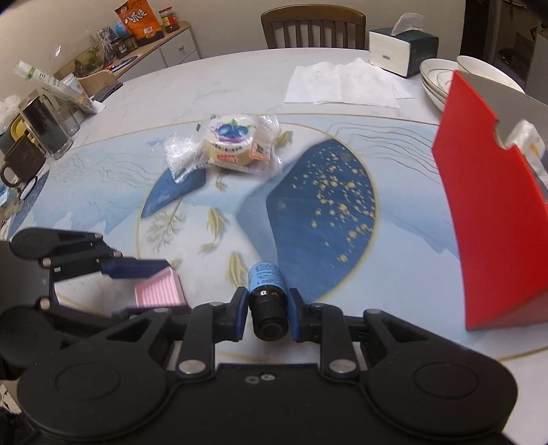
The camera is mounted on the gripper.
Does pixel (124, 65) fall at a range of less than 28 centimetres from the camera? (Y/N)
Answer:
N
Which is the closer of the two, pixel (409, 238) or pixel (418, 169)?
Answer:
pixel (409, 238)
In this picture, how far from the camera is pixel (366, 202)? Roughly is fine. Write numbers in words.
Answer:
twenty-two centimetres
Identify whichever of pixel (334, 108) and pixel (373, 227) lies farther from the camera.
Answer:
pixel (334, 108)
